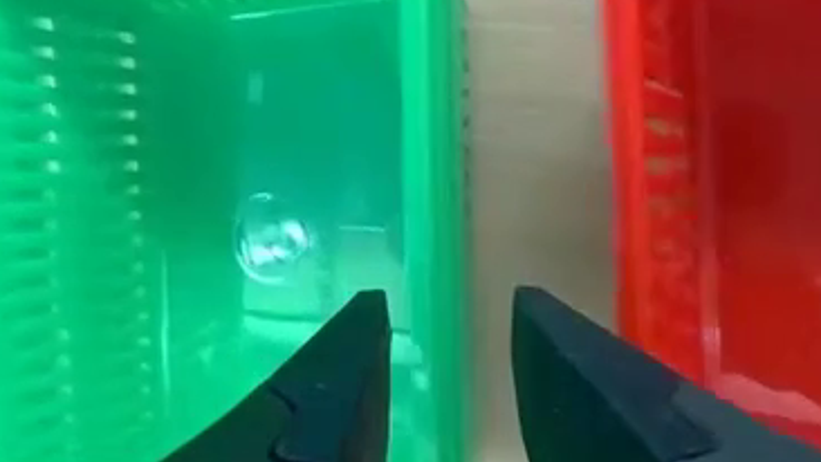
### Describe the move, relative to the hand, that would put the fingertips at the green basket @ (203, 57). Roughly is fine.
Estimate: 7 centimeters to the left, 2 centimeters up and 12 centimeters forward.

